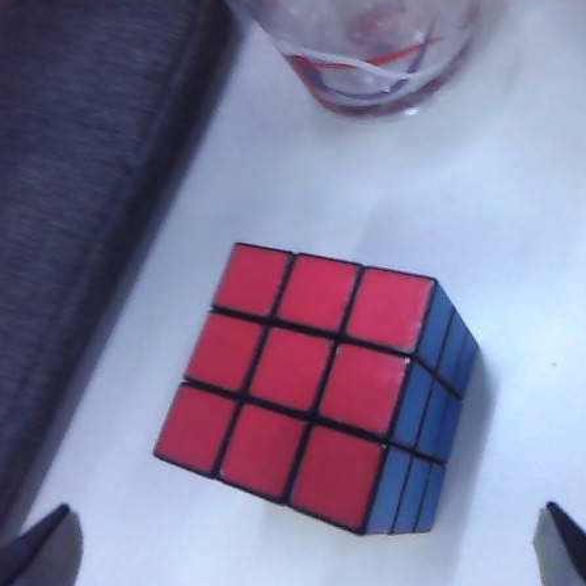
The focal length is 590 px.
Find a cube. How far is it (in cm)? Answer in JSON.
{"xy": [320, 397], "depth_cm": 13.3}
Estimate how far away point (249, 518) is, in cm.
18.8
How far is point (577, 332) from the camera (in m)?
0.174
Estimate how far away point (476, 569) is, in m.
0.161
